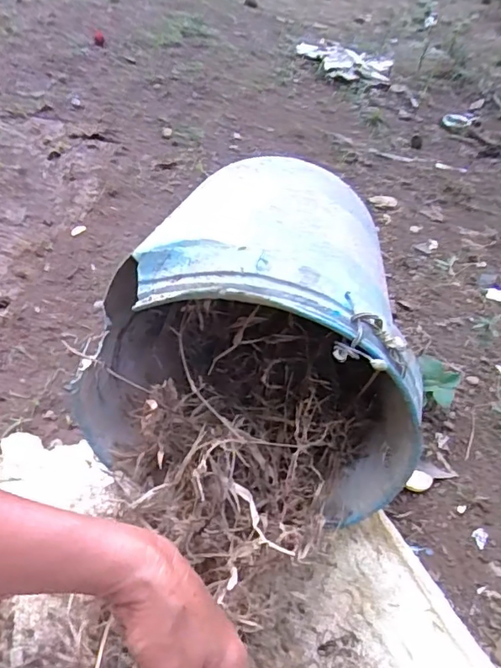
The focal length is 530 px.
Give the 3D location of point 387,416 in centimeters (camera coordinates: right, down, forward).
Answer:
(13.2, 7.9, 51.8)

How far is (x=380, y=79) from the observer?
1434mm

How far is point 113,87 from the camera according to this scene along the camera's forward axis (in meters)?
1.351

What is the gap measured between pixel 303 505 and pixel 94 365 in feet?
0.747

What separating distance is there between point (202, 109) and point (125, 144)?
256 mm

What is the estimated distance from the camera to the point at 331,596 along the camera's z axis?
507 mm

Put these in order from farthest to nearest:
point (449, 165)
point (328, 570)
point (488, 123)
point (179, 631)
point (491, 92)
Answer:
point (491, 92) > point (488, 123) > point (449, 165) > point (328, 570) > point (179, 631)

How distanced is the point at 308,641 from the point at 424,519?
0.588 feet

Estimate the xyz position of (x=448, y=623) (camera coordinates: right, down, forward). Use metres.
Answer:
(0.179, 0.261, 0.482)

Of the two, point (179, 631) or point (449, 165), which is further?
point (449, 165)

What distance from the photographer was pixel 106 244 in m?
0.891

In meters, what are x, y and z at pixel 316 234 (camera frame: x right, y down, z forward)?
(0.058, -0.088, 0.473)

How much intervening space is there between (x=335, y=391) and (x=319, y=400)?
2.1 cm

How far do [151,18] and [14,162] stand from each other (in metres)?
1.164

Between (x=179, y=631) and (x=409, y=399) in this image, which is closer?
(x=179, y=631)

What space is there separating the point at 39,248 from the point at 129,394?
44.2 cm

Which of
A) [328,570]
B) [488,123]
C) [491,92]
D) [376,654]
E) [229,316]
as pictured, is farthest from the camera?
[491,92]

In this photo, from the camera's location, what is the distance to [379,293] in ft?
1.607

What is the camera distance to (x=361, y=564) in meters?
0.526

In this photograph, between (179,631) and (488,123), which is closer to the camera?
(179,631)

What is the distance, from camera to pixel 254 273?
1.268 ft

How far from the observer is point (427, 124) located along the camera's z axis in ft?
4.273

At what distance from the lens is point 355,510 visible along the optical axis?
1.669 ft
